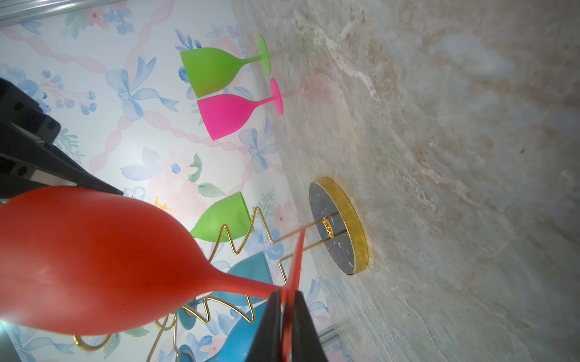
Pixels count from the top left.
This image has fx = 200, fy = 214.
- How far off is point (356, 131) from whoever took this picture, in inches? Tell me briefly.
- Looking through the camera, point (356, 131) is about 8.3 inches away.
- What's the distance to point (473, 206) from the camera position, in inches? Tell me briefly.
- The z-distance from the camera to point (473, 206) is 4.8 inches.
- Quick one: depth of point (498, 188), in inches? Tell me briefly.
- The scene depth at point (498, 188) is 4.2 inches.
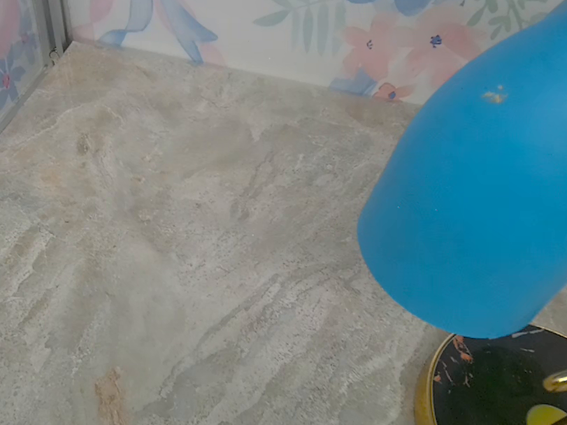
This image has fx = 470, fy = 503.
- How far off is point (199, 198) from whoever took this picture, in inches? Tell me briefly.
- Looking through the camera, point (199, 198) is about 16.7 inches away.
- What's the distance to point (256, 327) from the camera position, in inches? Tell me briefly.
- The z-distance from the camera to point (256, 327) is 13.9 inches.
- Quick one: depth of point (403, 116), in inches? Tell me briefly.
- The scene depth at point (403, 116) is 22.3 inches.
